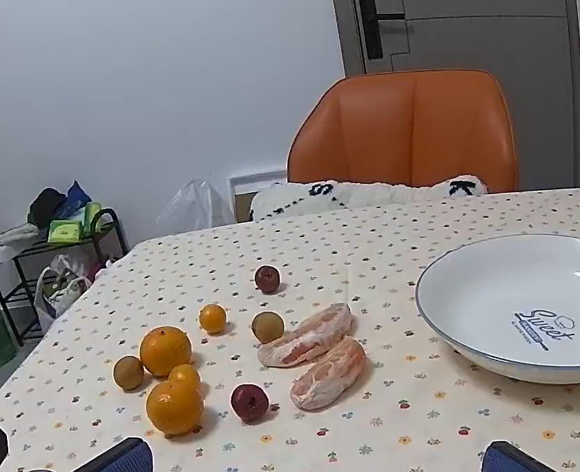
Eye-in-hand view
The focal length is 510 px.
Which object lies further away from the lens, pixel (400, 311) or pixel (86, 16)?
pixel (86, 16)
Which object lies further away from the lens, pixel (114, 215) or pixel (262, 300)?
pixel (114, 215)
Which object lies further away from the lens, pixel (538, 419) or pixel (217, 252)?
pixel (217, 252)
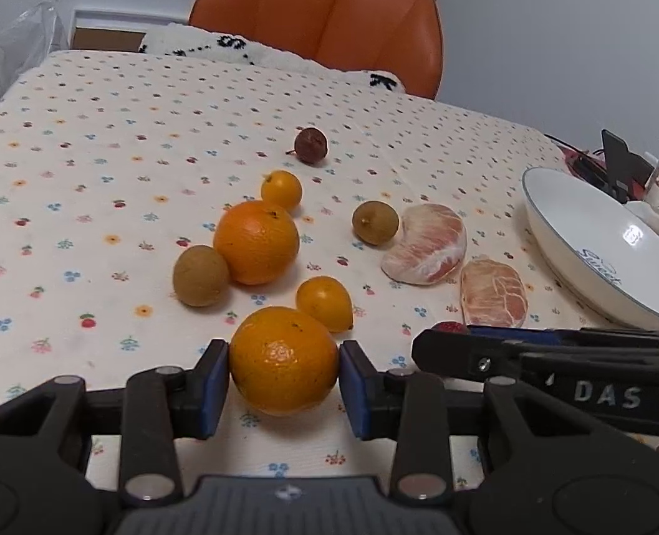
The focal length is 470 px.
Which object lies further away from the lens, pixel (652, 188) or pixel (219, 185)?
pixel (652, 188)
Which object lies further away from the lens, pixel (156, 30) or pixel (14, 94)?
pixel (156, 30)
Which object lies further away from the lens, pixel (297, 189) or pixel (632, 125)?
pixel (632, 125)
